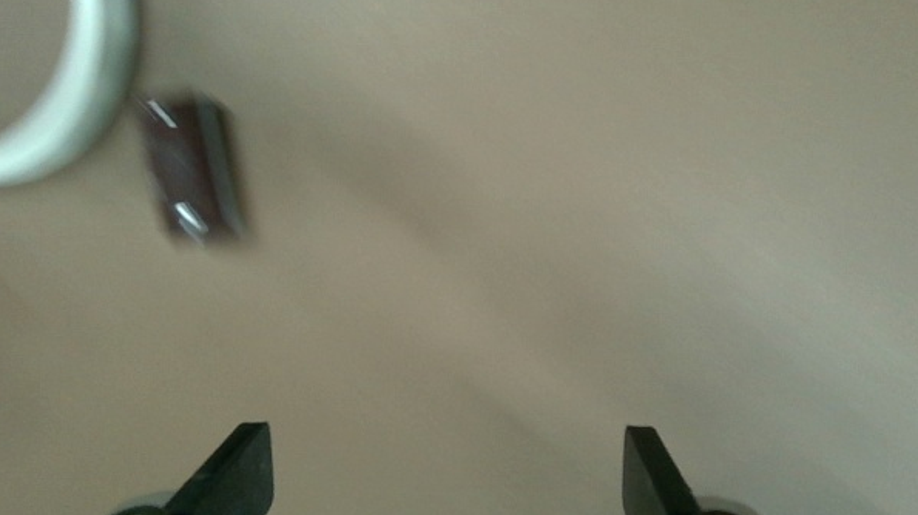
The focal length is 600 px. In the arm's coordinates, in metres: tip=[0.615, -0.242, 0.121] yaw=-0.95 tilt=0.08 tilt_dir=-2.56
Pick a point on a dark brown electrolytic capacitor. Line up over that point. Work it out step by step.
Dark brown electrolytic capacitor: at (182, 125)
Spot straight below the gripper: (464, 317)
Error right in the image ≈ -0.117 m
Error up in the image ≈ 0.093 m
Image right, in the arm's axes = (cos(yaw), sin(yaw)) = (cos(-0.95), sin(-0.95)) = (0.582, -0.813)
Image up, in the arm's axes = (-sin(yaw), cos(yaw)) = (0.813, 0.582)
Move = error right × image right + error up × image up = -0.117 × (0.582, -0.813) + 0.093 × (0.813, 0.582) = (0.008, 0.149) m
Target = tip + move = (0.615, -0.242) + (0.008, 0.149) = (0.623, -0.093) m
Distance to move = √(0.008² + 0.149²) = 0.149 m
Lined up before the move (within 0.02 m)? 0.149 ≥ 0.02, so no
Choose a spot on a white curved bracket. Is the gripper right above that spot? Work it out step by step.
White curved bracket: at (56, 131)
Spot straight below the gripper: (464, 317)
Error right in the image ≈ -0.178 m
Error up in the image ≈ 0.092 m
Image right, in the arm's axes = (cos(yaw), sin(yaw)) = (cos(-0.95), sin(-0.95)) = (0.582, -0.813)
Image up, in the arm's axes = (-sin(yaw), cos(yaw)) = (0.813, 0.582)
Move = error right × image right + error up × image up = -0.178 × (0.582, -0.813) + 0.092 × (0.813, 0.582) = (-0.029, 0.198) m
Target = tip + move = (0.615, -0.242) + (-0.029, 0.198) = (0.586, -0.044) m
Distance to move = √((-0.029)² + 0.198²) = 0.200 m
Lined up (within 0.02 m)? 0.200 ≥ 0.02, so no
